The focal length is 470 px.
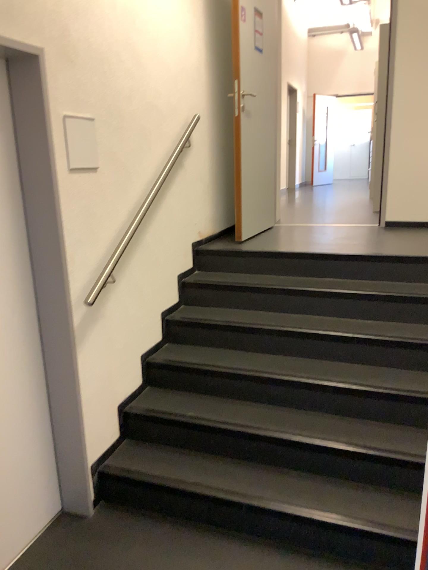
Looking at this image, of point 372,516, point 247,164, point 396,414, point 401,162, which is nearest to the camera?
point 372,516

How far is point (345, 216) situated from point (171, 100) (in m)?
2.10

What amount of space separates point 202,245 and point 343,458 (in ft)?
6.01

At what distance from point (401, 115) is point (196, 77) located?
1.68 meters

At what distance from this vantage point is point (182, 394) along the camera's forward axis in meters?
2.61

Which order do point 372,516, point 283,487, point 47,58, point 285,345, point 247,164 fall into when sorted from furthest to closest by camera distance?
point 247,164, point 285,345, point 283,487, point 372,516, point 47,58

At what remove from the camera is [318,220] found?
417 centimetres

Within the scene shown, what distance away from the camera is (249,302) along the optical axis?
2.94m

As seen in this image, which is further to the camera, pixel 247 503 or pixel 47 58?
pixel 247 503

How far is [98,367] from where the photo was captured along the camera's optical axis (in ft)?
7.56

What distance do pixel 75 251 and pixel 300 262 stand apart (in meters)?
1.59

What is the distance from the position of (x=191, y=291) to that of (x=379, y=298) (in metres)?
1.16

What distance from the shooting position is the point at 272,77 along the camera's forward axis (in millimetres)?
3557

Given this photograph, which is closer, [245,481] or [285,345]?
[245,481]

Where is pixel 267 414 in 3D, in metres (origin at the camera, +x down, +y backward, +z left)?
(0.68, -2.39, -0.27)

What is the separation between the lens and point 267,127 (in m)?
3.55

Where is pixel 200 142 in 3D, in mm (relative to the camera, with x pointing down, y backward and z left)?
(-979, -3410, 89)

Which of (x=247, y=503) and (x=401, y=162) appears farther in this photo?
(x=401, y=162)

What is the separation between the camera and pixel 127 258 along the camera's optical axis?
247 cm

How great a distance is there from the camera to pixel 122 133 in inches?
93.3

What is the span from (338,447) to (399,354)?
0.65 metres

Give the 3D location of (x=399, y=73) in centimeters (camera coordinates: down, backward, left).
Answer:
(-159, -369, -144)

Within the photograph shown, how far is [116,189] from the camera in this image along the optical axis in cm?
234
